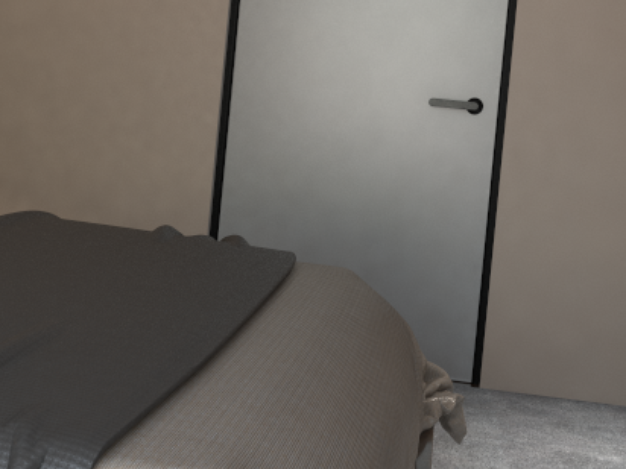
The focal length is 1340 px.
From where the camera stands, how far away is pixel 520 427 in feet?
13.7

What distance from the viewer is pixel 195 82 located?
15.4 feet

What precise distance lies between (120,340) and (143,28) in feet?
10.1

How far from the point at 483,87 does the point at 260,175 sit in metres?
0.85

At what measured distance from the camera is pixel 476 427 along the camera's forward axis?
162 inches

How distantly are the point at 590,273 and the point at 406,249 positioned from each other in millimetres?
631

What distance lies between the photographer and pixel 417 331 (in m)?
4.74

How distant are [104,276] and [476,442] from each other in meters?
1.99

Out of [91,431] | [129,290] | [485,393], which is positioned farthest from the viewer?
[485,393]

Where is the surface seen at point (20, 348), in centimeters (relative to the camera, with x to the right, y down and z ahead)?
(-36, 14, 163)

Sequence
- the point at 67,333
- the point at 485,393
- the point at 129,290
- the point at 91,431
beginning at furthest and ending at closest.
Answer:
the point at 485,393 → the point at 129,290 → the point at 67,333 → the point at 91,431

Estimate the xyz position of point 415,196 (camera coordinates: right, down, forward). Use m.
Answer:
(0.36, -0.14, 4.70)

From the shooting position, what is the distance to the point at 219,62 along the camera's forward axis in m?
4.68

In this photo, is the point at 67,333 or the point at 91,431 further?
the point at 67,333

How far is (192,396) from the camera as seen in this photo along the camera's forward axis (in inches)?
65.3

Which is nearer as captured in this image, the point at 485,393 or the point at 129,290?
the point at 129,290

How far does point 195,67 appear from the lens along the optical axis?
469cm

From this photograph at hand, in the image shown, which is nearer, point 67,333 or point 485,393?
point 67,333

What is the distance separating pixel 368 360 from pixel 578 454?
186 centimetres

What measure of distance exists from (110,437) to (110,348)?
0.30 meters

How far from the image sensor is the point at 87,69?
4743 mm

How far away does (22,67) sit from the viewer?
4.77 meters

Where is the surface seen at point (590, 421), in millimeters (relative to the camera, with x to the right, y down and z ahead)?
(880, 589, 4350)
